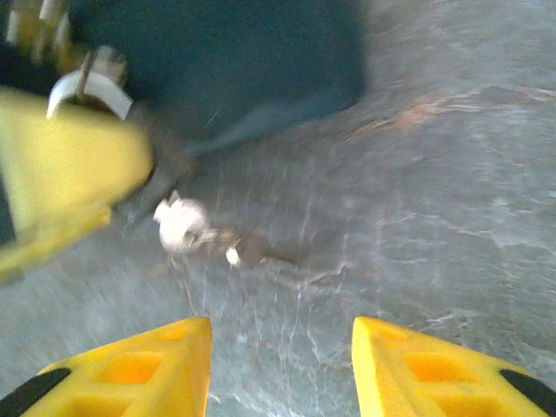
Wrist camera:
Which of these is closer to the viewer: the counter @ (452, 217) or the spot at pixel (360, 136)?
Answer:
The counter @ (452, 217).
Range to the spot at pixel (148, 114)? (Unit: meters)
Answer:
0.113 meters.
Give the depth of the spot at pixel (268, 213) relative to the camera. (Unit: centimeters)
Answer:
17.3 centimeters.
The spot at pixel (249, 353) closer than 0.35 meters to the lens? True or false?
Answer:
True.
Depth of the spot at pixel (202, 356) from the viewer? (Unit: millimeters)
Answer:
85 millimeters.
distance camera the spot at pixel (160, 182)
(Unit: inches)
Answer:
4.3 inches.
